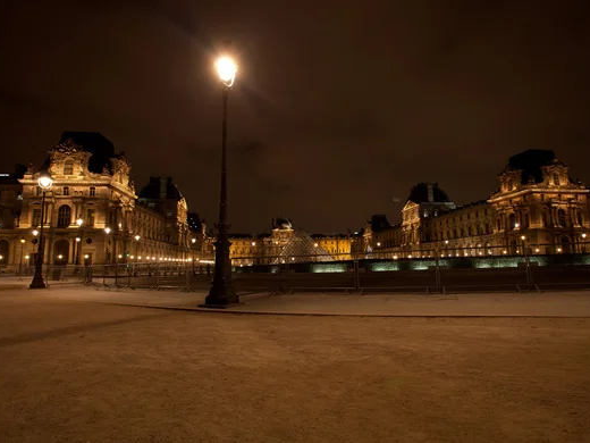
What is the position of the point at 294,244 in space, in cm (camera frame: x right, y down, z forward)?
(-2, 248, 3990)

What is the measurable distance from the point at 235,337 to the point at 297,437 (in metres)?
4.01

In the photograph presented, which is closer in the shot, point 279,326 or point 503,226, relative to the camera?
point 279,326

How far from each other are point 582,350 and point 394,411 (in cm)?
352

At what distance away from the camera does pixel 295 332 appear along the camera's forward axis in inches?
275

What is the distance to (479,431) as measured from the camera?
2.73 m

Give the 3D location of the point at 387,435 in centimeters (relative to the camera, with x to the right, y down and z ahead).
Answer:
(67, 155, 271)

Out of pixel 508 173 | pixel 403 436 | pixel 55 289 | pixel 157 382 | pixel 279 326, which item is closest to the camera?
pixel 403 436

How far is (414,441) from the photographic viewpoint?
260cm

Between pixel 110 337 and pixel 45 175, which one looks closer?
pixel 110 337

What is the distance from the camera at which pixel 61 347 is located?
19.7ft

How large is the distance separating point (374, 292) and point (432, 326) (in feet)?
24.0

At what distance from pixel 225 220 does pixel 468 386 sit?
8401 millimetres

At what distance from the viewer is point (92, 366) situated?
191 inches

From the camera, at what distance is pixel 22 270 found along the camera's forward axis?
47038mm

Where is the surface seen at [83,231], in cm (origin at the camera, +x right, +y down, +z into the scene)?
(-3086, 144, 5634)

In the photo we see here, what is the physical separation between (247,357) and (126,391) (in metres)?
1.70

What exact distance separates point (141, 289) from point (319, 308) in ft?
44.3

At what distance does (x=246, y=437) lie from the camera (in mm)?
2772

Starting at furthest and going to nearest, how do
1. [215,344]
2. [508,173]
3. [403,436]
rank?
1. [508,173]
2. [215,344]
3. [403,436]

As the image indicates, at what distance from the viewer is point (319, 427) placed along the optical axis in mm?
2896

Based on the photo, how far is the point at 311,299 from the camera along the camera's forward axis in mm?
12721
